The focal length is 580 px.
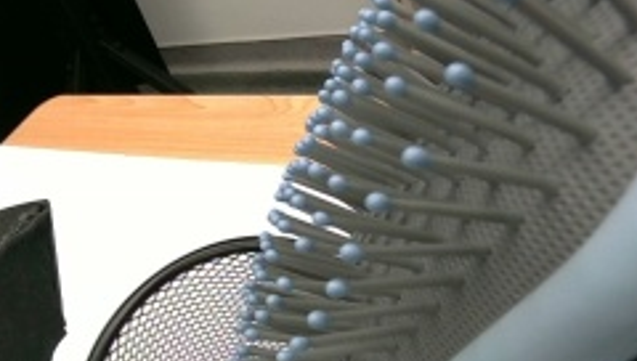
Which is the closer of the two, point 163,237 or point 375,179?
point 375,179

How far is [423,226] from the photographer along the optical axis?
0.071m

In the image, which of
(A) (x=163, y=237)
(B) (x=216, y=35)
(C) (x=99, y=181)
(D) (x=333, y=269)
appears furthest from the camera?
(B) (x=216, y=35)

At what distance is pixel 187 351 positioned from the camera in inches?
7.33

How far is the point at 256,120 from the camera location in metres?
0.436

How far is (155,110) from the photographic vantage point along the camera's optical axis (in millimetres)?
497

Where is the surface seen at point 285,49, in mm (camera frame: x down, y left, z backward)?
(-365, 96, -1607)

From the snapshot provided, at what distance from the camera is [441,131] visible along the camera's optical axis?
2.67 inches

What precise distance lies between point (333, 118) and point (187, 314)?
127 mm

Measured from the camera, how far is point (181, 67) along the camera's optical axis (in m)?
1.778

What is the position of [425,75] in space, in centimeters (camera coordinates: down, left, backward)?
(-1.2, -1.2, -6.8)

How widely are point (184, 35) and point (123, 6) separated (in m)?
0.348

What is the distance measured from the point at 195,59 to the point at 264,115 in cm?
138.2

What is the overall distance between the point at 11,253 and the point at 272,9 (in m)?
1.529

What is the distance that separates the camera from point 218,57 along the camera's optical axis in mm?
1708

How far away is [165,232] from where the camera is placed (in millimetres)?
347

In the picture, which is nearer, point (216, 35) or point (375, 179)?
point (375, 179)

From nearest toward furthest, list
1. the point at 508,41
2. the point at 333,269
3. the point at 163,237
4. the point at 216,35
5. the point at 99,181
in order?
1. the point at 508,41
2. the point at 333,269
3. the point at 163,237
4. the point at 99,181
5. the point at 216,35

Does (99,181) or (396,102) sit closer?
(396,102)

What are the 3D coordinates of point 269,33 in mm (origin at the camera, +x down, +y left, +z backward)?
(-406, 139, -1590)

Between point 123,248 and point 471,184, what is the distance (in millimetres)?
316

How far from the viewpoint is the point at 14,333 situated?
72mm

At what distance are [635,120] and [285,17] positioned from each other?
1.545 metres
